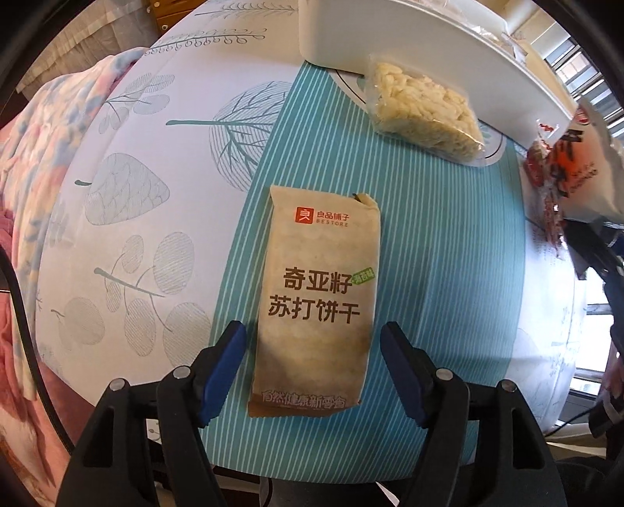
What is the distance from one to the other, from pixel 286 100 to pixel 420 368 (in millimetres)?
180

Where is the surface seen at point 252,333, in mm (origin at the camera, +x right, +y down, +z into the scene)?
(-32, 38, 126)

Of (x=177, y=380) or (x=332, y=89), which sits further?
(x=332, y=89)

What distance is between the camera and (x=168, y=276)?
12.5cm

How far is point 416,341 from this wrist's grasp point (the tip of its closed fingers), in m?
0.068

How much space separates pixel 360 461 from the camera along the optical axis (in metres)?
0.122

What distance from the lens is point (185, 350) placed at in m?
0.121

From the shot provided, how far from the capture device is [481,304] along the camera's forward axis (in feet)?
0.463

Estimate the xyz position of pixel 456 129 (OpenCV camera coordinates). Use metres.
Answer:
(0.097, -0.090, 0.119)

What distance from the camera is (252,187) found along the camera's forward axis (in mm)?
135

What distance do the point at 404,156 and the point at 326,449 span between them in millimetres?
205

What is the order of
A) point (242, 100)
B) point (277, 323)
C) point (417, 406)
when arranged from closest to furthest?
point (417, 406) → point (277, 323) → point (242, 100)

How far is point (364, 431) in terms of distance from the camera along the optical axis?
0.125 metres

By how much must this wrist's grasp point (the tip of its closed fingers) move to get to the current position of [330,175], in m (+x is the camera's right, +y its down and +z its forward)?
(0.012, -0.089, 0.009)

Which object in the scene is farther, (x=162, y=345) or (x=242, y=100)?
(x=242, y=100)

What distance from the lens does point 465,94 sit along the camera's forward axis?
0.134m

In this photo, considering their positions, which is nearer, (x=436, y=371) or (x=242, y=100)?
(x=436, y=371)

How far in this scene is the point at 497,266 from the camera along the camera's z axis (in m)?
0.146

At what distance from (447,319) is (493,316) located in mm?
50

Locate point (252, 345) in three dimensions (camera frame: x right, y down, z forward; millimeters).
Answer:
(-32, 45, 125)

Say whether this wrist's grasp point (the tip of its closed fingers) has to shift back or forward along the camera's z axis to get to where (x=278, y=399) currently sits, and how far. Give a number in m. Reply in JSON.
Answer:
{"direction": "back", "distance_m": 0.021}

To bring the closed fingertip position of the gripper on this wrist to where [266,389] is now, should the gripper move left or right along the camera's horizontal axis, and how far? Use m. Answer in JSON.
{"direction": "left", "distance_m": 0.022}

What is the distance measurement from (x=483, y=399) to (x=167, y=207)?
188mm

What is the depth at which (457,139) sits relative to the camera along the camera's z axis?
0.123 metres

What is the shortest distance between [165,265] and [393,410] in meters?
0.168

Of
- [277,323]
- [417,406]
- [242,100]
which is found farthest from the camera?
[242,100]

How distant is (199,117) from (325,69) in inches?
4.26
